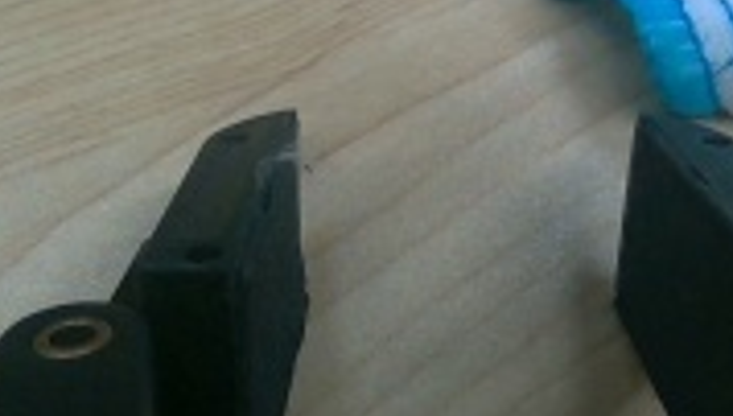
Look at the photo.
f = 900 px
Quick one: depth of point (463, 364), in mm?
106 millimeters.
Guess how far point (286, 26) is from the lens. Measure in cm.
12.9 centimeters.
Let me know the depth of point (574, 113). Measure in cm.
12.2 centimeters.
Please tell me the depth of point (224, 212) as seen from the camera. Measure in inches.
3.1 inches.
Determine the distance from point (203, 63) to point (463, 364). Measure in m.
0.056 meters.
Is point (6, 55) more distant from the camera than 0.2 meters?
No.
